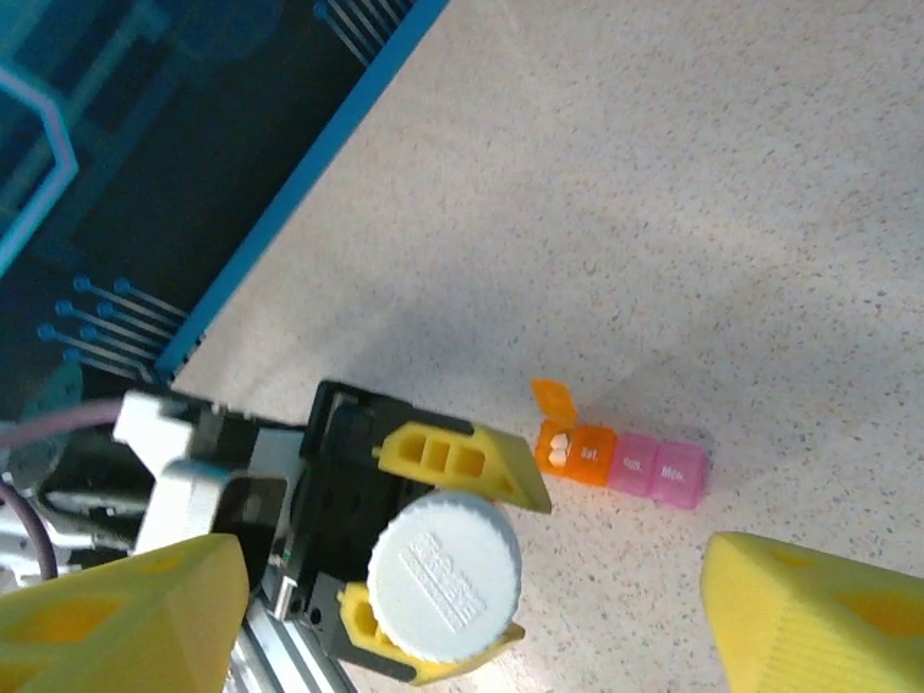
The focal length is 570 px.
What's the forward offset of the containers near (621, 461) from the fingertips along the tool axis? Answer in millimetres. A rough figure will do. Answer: approx. 237 mm
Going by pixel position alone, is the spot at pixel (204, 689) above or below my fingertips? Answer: below
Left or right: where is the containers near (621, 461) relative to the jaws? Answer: right
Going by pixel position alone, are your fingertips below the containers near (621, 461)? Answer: yes
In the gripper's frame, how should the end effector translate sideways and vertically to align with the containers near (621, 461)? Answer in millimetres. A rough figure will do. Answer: right: 102 mm and down: 159 mm
